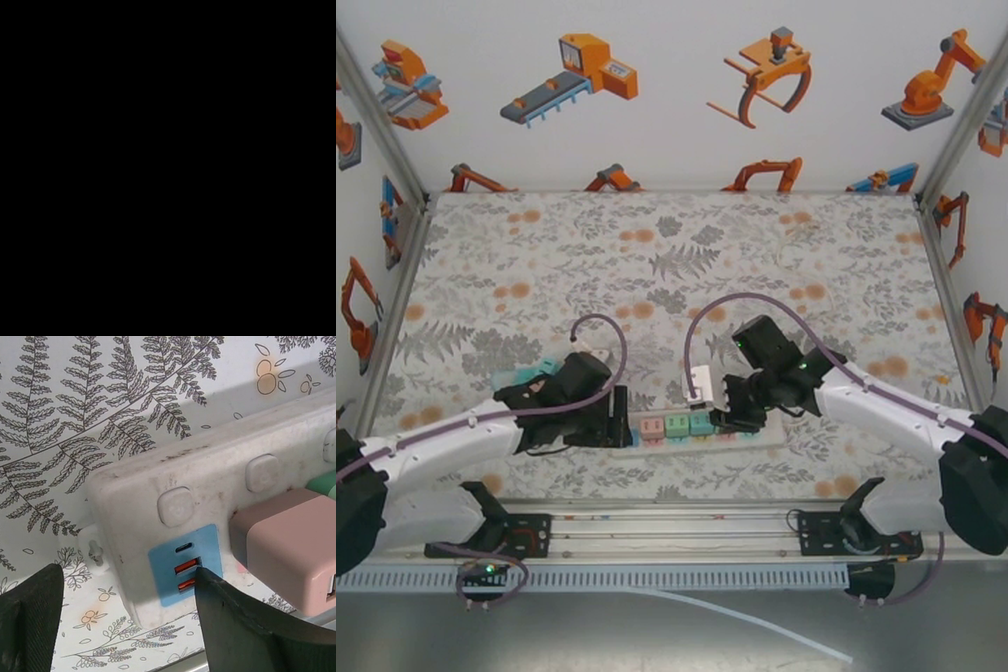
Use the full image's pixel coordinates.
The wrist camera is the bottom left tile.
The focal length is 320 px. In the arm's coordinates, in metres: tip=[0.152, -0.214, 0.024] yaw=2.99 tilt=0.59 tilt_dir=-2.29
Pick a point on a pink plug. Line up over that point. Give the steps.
Pink plug: at (311, 551)
Going straight down, the gripper lands at: (127, 572)
Error right in the image ≈ 0.050 m
Error up in the image ≈ 0.025 m
Image right, in the arm's axes = (cos(yaw), sin(yaw)) = (cos(2.99), sin(2.99)) = (-0.989, 0.151)
Image up, in the arm's axes = (-sin(yaw), cos(yaw)) = (-0.151, -0.989)
Move = error right * image right + error up * image up = 0.050 * (-0.989, 0.151) + 0.025 * (-0.151, -0.989) = (-0.053, -0.017) m
Goal = tip + move = (0.152, -0.214) + (-0.053, -0.017) = (0.099, -0.231) m
Distance to move = sqrt((-0.053)^2 + (-0.017)^2) = 0.056 m
Lined up before the move (within 0.02 m)? 0.056 >= 0.02, so no
